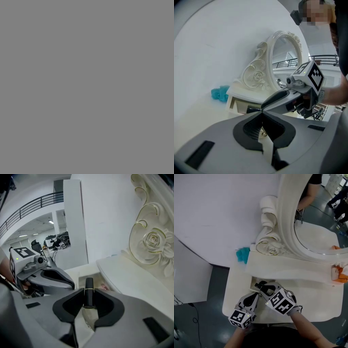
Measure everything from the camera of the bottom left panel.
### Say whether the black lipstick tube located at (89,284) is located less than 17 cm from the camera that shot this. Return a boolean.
true

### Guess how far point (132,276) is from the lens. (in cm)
About 10.7 cm from the camera.

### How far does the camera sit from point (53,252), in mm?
The depth is 723 mm.

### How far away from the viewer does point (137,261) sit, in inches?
5.1 in.

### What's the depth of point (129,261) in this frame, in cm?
About 15.8 cm from the camera.

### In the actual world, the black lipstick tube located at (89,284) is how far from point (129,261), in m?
Looks like 0.172 m.

